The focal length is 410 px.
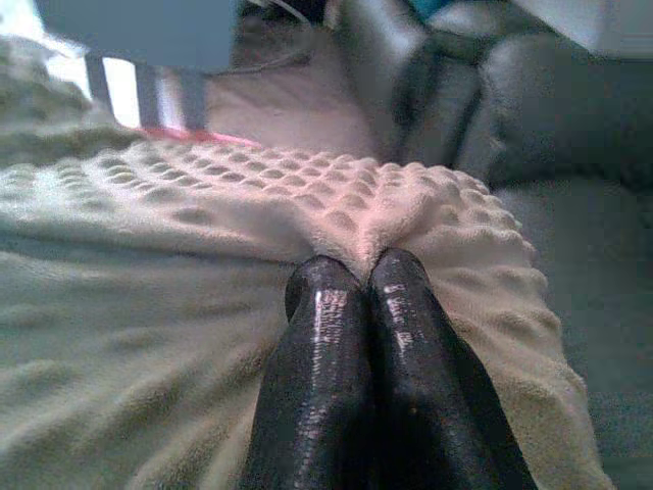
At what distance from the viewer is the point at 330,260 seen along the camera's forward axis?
0.298 ft

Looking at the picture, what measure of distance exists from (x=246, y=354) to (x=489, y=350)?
0.191ft

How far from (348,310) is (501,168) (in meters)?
0.611

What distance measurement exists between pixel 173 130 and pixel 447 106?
54.0cm

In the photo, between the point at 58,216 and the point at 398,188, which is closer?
the point at 58,216

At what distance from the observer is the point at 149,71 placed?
72.5cm

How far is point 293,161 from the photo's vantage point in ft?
0.600

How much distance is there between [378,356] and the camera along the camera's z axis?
6.6 centimetres

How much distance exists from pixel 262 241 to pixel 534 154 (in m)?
0.577

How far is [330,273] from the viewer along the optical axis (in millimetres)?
83

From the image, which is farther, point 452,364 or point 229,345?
point 229,345

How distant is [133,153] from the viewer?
0.189 metres

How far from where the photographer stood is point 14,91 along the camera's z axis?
0.204 metres

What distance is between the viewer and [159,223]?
10.8 centimetres

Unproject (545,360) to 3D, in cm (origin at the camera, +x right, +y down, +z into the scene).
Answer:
(5.5, 3.0, 10.4)

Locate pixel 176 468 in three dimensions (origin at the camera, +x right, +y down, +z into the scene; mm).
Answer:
(-26, 40, 72)

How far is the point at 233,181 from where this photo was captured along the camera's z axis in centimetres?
15.7

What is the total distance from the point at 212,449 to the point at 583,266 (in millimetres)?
555

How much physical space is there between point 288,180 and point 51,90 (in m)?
0.155

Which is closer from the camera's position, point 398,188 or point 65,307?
point 65,307

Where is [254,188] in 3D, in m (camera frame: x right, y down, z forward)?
(-0.026, -0.019, 0.147)

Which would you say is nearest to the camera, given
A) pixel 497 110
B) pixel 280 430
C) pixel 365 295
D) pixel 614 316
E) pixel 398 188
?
pixel 280 430

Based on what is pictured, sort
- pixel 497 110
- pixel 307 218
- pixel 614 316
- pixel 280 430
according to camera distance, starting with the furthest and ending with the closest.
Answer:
pixel 497 110
pixel 614 316
pixel 307 218
pixel 280 430
